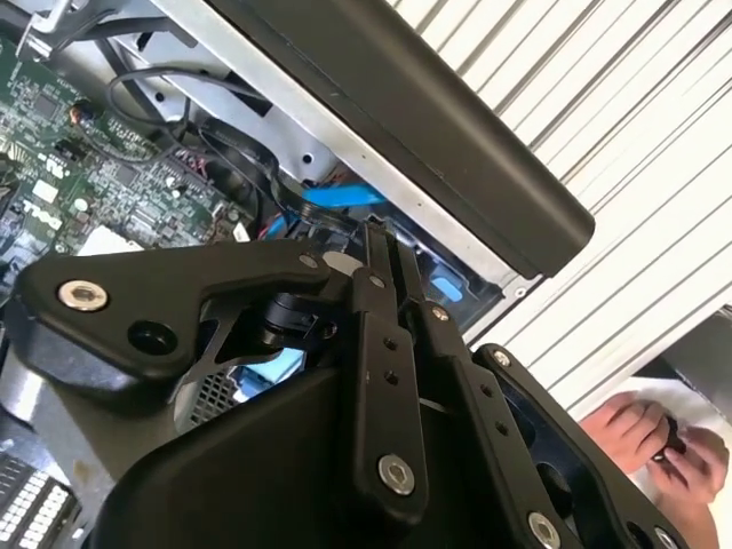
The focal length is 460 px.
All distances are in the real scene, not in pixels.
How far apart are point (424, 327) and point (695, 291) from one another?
38.7 centimetres

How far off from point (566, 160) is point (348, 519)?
13.16 inches

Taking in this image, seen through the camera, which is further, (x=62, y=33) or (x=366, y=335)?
(x=62, y=33)

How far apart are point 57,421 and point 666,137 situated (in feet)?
1.291

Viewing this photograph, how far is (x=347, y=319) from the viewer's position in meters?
0.107

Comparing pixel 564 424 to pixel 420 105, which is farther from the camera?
pixel 420 105

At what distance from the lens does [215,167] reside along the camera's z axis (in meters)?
0.316

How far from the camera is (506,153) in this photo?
0.172 metres

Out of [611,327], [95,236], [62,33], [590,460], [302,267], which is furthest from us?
[611,327]

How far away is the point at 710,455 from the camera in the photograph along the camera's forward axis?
61.1cm

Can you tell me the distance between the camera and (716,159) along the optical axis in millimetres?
335

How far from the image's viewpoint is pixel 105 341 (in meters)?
0.065

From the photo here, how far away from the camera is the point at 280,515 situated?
60mm

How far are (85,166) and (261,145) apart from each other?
159 mm

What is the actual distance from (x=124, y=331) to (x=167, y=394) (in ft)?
0.038

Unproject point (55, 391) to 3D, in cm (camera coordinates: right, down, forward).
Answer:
(-4.5, 1.7, 6.5)

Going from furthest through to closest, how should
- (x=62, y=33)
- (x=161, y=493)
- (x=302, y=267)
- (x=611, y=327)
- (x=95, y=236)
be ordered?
(x=611, y=327) > (x=95, y=236) > (x=62, y=33) > (x=302, y=267) > (x=161, y=493)

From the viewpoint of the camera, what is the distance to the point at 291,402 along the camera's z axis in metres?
0.079

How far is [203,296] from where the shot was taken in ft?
0.277

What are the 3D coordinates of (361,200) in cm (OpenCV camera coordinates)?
(-0.1, -2.8, 18.0)

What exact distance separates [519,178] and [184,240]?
0.251 meters

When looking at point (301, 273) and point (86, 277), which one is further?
point (301, 273)

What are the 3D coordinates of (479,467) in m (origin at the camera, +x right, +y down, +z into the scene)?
(0.019, 0.033, 0.076)
